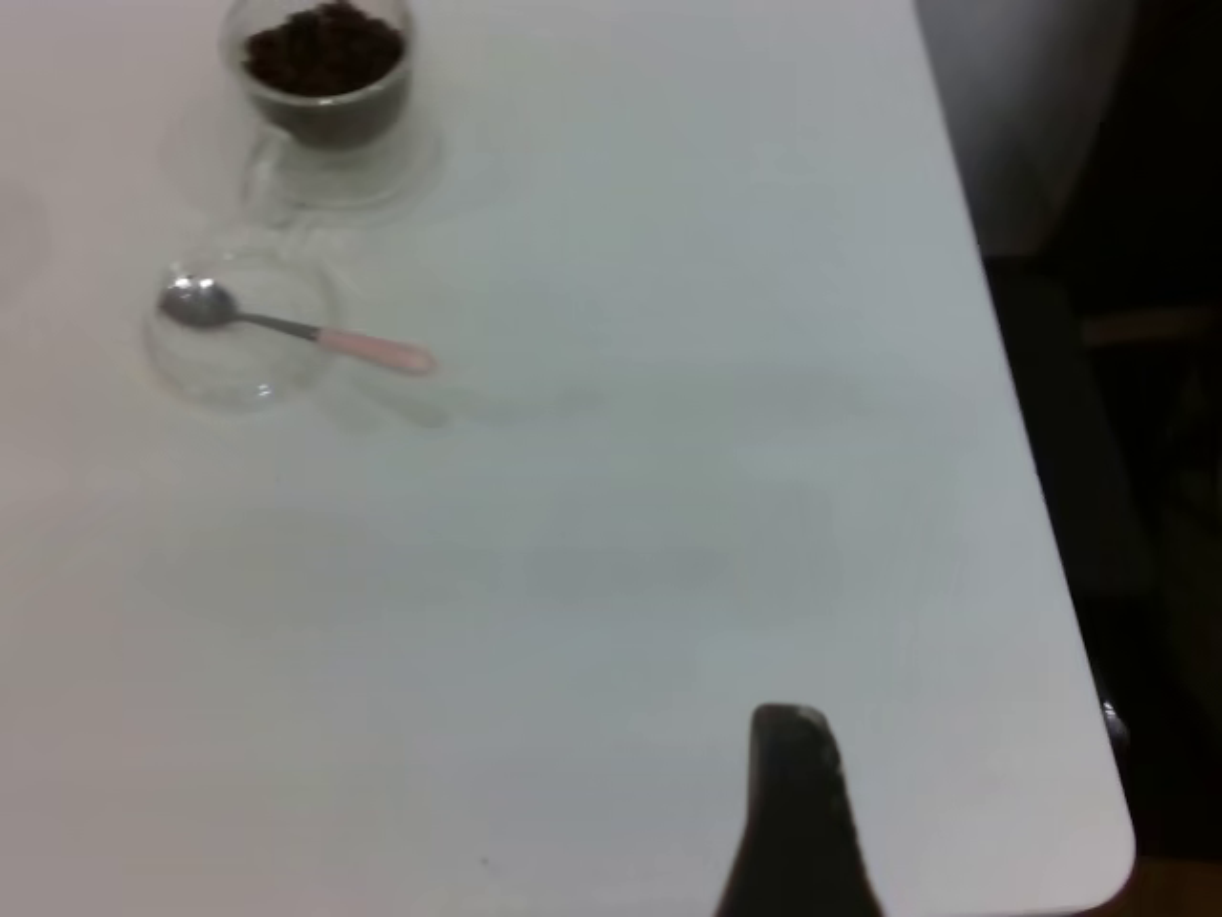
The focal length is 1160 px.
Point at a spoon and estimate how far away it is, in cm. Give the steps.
Position in the image: (193, 300)
Edges: (163, 293), (433, 361)
Span in pixels = √((433 − 163)² + (361 − 293)²) = 278 px
Physical span ≈ 12.9 cm
Distance from the camera = focal length × physical span ÷ span in pixels = 1160 × 12.9 ÷ 278 = 53.8 cm
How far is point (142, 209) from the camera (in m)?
0.56
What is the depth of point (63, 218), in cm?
55.5
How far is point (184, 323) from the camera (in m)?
0.53
